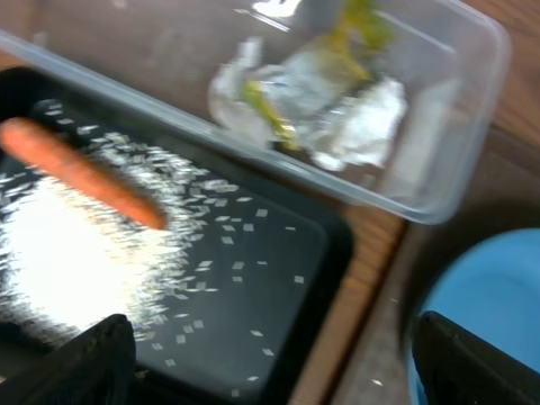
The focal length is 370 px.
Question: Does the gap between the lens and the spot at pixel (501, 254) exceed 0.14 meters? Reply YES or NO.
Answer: YES.

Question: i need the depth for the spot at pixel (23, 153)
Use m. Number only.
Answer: 0.249

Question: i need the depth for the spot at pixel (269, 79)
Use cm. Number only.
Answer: 24.3

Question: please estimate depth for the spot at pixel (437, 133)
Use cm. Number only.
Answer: 25.1

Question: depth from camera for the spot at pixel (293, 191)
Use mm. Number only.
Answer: 289

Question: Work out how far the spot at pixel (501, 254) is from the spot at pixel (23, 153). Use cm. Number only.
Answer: 37.8

